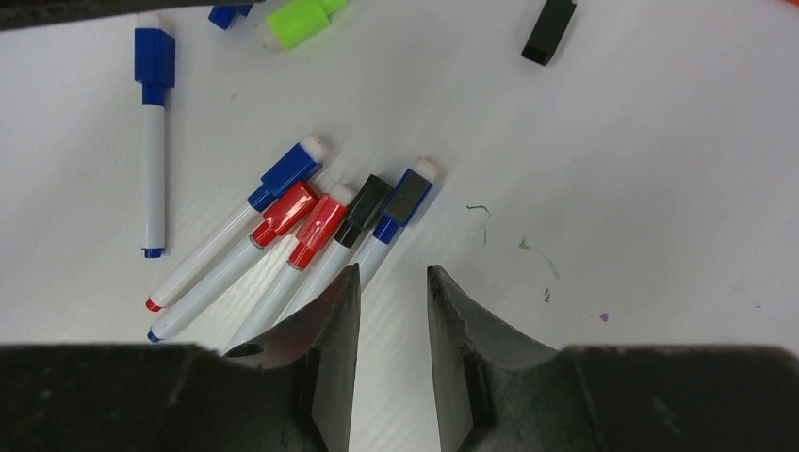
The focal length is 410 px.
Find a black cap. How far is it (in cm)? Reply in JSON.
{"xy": [375, 190], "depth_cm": 17.4}
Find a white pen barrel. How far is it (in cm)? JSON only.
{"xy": [154, 178], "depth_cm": 19.0}
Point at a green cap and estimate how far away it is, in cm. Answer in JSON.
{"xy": [298, 21], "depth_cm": 17.5}
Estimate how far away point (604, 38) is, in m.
0.174
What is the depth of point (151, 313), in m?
0.198
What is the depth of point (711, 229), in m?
0.173
